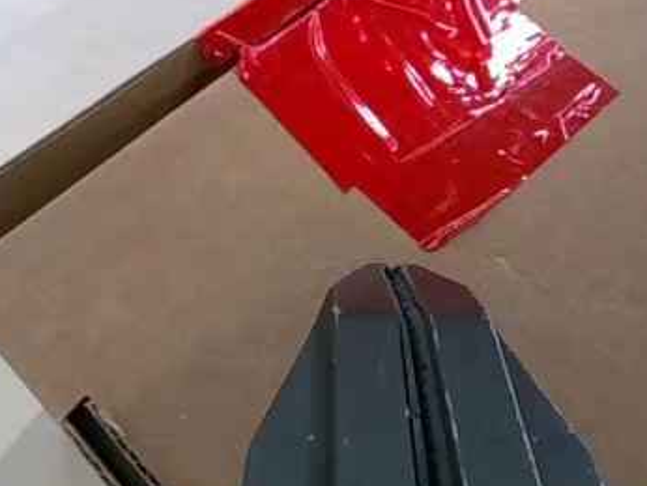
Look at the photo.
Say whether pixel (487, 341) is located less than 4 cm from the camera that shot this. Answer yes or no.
no
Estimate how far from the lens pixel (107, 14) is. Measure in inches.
approximately 7.8 in
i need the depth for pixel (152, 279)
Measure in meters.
approximately 0.103 m
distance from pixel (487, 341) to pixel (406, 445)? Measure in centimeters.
approximately 1.6 cm
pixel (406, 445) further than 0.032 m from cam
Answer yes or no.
yes
